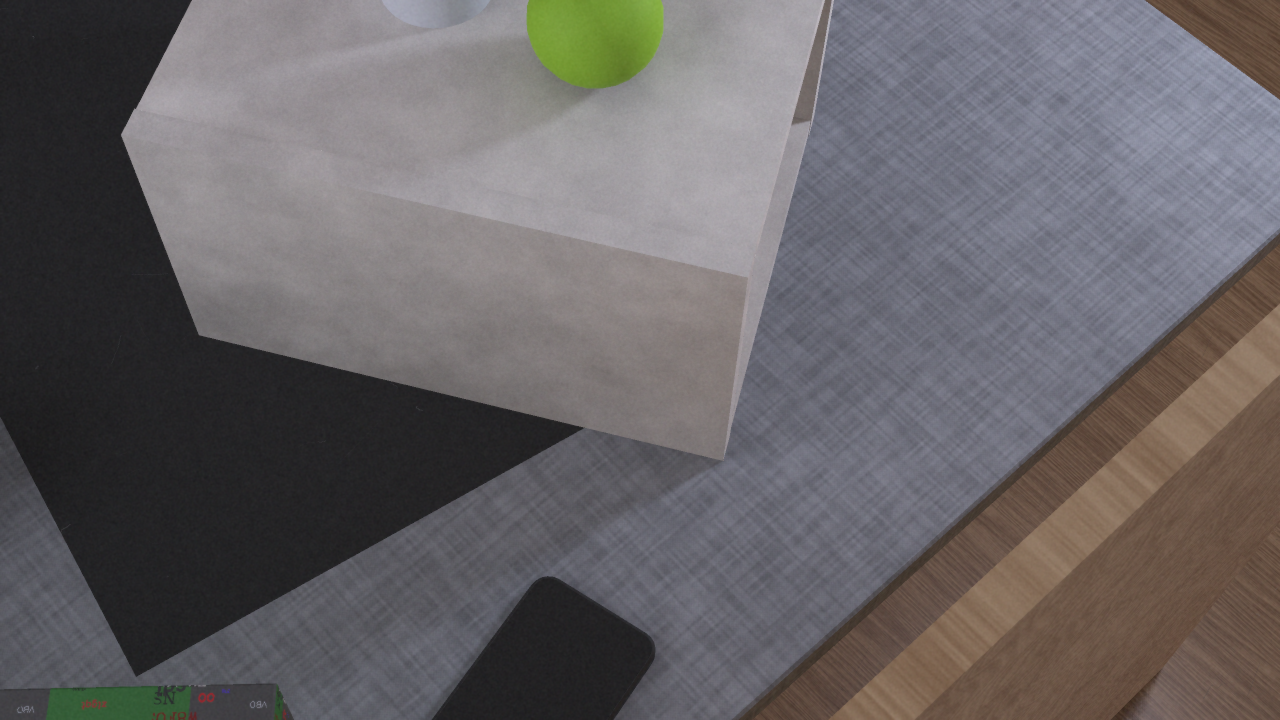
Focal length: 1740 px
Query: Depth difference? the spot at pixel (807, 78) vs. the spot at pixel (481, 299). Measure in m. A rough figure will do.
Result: 0.15 m.
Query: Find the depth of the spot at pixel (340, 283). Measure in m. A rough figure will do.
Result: 0.91 m.
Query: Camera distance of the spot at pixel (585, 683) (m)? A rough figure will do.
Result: 0.90 m.
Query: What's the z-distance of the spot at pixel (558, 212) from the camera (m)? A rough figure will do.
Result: 0.82 m.
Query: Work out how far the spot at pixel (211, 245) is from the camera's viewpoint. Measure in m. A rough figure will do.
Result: 0.91 m.
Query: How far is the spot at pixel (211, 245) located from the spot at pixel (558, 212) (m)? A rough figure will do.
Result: 0.21 m.
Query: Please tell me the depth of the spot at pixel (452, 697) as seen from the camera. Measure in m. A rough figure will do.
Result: 0.89 m.
